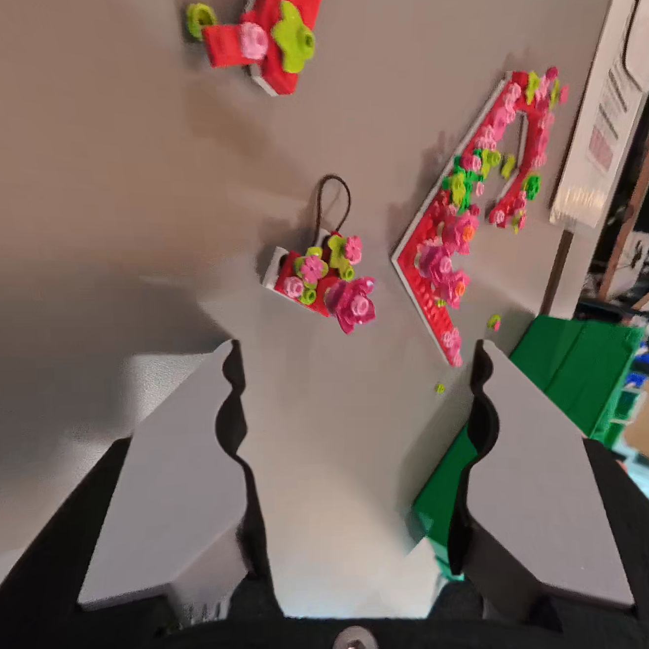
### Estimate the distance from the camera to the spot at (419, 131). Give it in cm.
20.2

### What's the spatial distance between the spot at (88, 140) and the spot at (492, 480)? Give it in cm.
12.3

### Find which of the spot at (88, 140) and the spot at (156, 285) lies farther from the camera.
spot at (156, 285)

